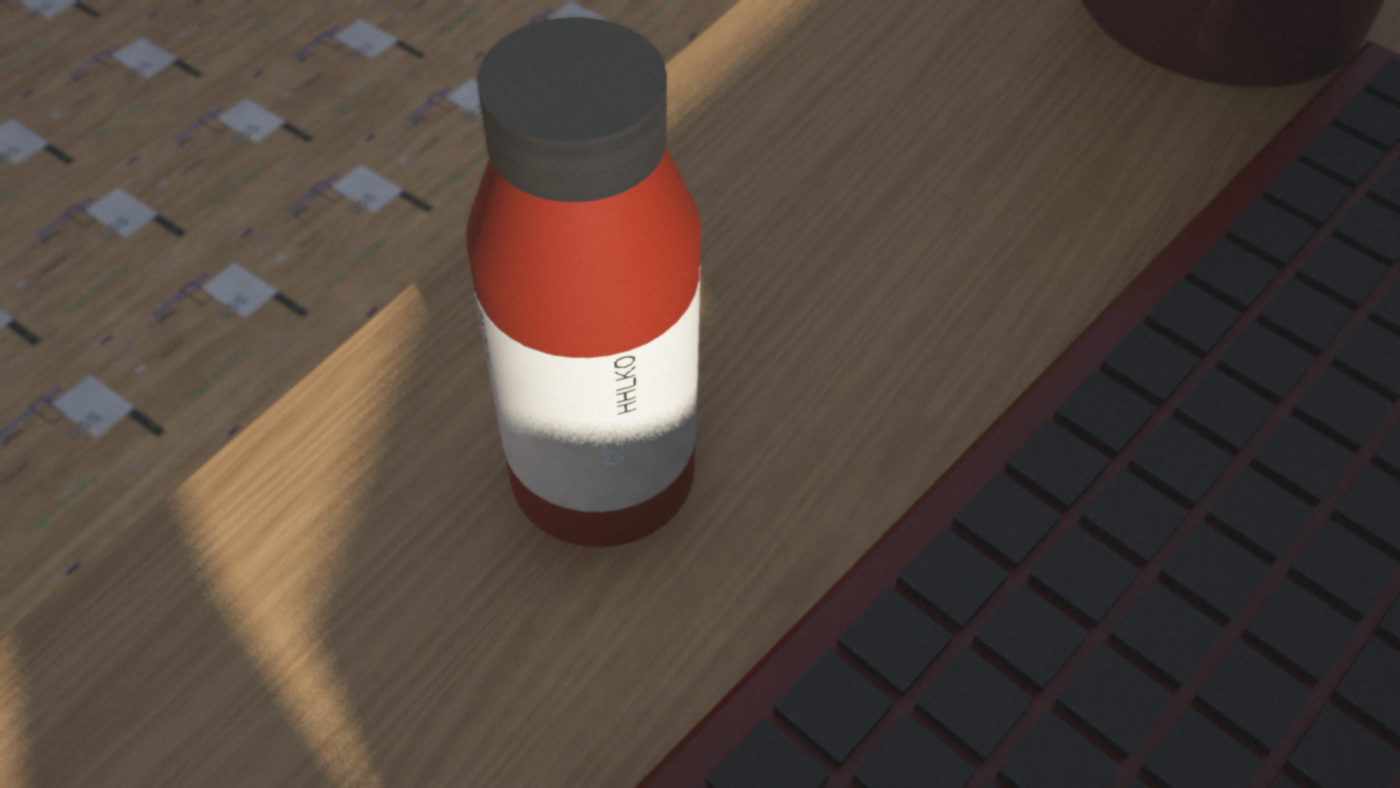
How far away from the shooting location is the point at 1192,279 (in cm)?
31.2

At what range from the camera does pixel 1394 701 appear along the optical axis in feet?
0.807

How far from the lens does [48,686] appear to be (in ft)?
0.855

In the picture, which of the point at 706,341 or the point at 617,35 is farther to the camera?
the point at 706,341

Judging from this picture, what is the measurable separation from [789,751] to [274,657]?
4.25 inches

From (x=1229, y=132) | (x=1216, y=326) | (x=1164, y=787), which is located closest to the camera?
(x=1164, y=787)

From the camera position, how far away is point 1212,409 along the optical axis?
0.940ft

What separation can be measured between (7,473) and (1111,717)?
3.956 ft

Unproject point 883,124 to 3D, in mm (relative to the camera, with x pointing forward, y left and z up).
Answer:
(365, -52, 76)

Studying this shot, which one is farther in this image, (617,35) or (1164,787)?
(1164,787)

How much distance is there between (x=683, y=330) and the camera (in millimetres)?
238

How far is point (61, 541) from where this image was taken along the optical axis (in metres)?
1.165

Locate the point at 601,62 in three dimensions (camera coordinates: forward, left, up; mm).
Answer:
(207, 16, 53)

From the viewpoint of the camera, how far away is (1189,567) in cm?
26.2

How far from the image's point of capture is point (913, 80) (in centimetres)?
37.7

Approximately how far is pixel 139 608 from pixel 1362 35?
362mm

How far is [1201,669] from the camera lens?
0.252 meters

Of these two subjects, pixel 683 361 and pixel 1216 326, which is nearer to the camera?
pixel 683 361

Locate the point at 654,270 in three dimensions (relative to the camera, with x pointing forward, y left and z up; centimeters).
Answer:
(22.0, 0.8, 2.1)

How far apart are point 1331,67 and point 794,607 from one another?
0.794 ft

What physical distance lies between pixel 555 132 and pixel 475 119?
1364 mm

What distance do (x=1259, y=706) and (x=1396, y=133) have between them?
179 millimetres

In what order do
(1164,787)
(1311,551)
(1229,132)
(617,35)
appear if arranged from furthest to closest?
(1229,132), (1311,551), (1164,787), (617,35)
